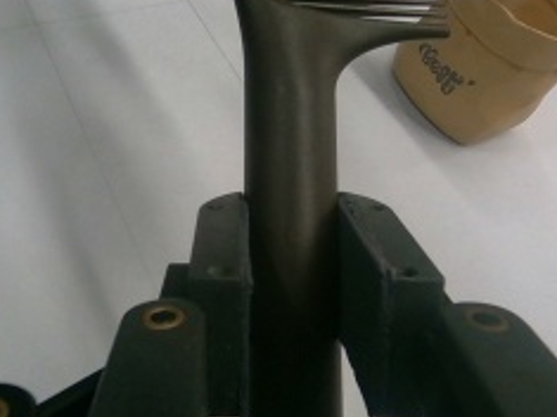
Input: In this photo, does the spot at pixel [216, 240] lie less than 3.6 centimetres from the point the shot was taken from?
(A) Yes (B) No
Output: (B)
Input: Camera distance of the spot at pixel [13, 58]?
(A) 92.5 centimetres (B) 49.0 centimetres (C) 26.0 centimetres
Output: (C)
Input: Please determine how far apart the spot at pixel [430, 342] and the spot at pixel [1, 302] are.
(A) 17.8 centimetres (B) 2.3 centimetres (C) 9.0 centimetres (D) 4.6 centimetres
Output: (A)
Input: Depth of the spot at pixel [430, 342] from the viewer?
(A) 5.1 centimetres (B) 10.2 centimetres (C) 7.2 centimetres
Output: (C)
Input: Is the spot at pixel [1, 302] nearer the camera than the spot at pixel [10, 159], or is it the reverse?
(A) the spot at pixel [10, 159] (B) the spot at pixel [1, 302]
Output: (B)
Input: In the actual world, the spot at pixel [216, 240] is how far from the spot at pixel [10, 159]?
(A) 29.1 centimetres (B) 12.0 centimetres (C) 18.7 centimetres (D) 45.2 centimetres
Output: (C)
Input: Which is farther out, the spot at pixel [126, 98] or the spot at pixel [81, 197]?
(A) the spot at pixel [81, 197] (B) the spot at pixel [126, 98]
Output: (B)
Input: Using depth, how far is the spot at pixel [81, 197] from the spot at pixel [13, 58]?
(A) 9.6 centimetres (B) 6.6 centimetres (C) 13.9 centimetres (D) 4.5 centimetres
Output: (A)
